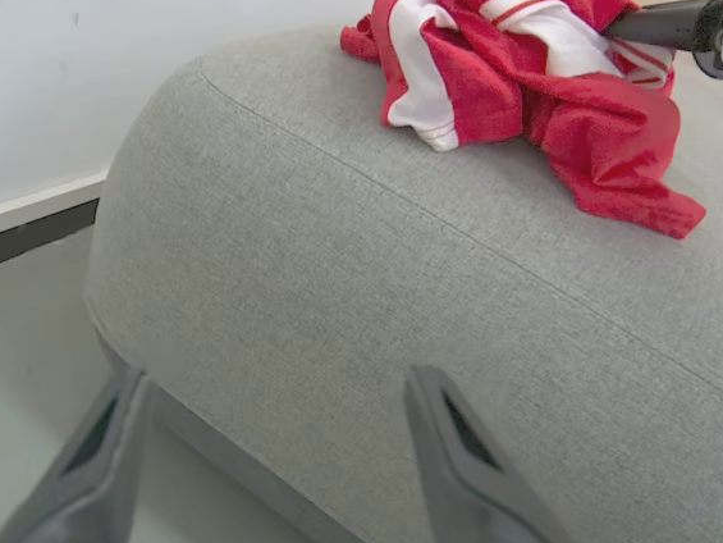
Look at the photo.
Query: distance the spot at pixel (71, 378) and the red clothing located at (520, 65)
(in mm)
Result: 458 millimetres
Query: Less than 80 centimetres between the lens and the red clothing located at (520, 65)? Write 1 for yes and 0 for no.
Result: 1
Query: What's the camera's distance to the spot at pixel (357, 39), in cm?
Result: 45.4 centimetres
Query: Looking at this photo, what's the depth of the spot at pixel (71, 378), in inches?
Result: 21.9 inches
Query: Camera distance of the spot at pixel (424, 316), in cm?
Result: 36.3 centimetres
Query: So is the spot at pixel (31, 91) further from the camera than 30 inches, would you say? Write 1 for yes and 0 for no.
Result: 0
